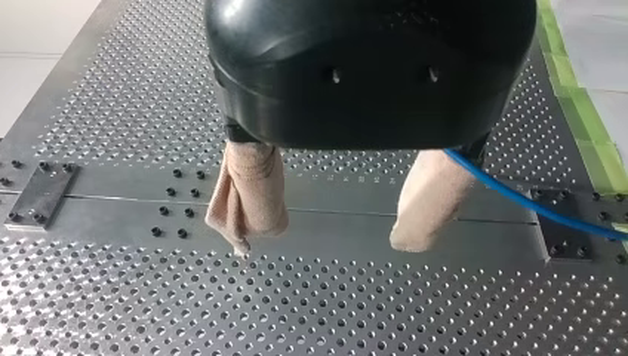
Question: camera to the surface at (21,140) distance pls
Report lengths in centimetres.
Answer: It's about 61.6 cm away.

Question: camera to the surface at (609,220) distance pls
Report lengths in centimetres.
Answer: It's about 53.9 cm away.

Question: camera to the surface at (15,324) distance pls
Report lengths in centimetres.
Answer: It's about 45.4 cm away.

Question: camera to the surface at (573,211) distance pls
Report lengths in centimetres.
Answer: It's about 54.5 cm away.

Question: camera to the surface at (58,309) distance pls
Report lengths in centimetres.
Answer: It's about 46.5 cm away.

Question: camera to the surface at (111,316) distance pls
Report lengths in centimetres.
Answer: It's about 46.0 cm away.

